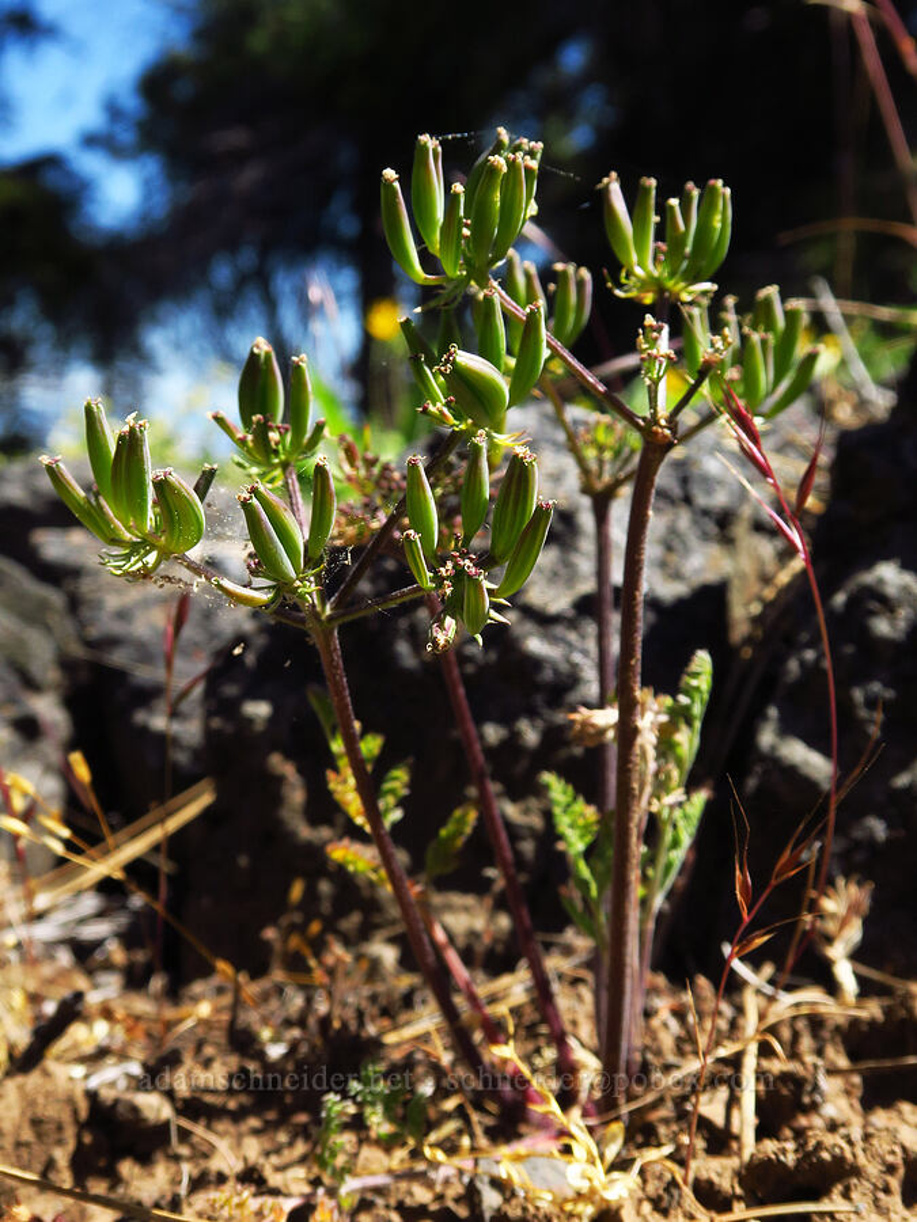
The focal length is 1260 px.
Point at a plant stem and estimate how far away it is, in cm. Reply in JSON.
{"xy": [629, 781], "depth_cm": 9.8}
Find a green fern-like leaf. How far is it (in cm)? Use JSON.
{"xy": [573, 831], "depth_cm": 11.0}
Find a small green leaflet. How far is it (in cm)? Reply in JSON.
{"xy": [450, 841], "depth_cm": 11.0}
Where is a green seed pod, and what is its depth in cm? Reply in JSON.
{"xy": [427, 192], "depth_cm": 9.0}
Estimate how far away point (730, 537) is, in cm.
15.5
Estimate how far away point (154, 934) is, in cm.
15.8
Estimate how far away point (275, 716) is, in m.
0.143
